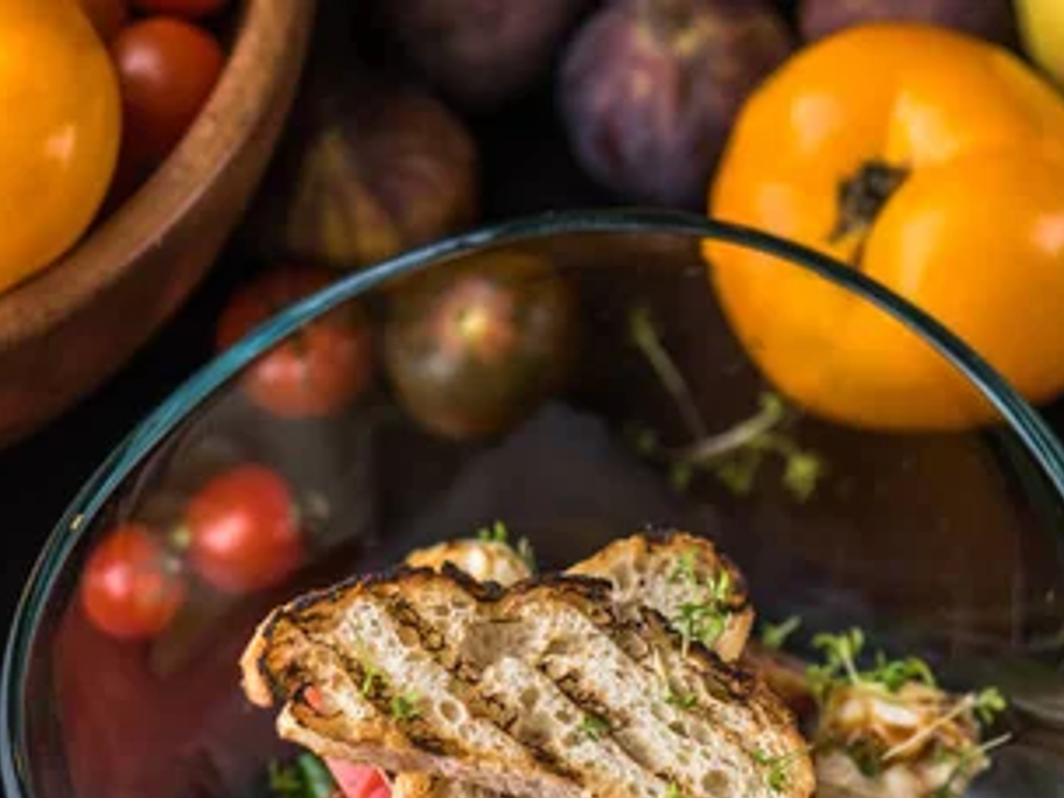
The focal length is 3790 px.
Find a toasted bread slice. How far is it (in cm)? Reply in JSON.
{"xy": [544, 712], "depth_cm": 63.6}
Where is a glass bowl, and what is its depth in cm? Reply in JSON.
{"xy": [579, 488], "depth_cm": 75.2}
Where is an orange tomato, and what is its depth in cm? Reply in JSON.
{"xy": [922, 225], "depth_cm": 74.8}
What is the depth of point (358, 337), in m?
0.728
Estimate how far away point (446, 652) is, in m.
0.637
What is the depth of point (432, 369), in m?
0.739
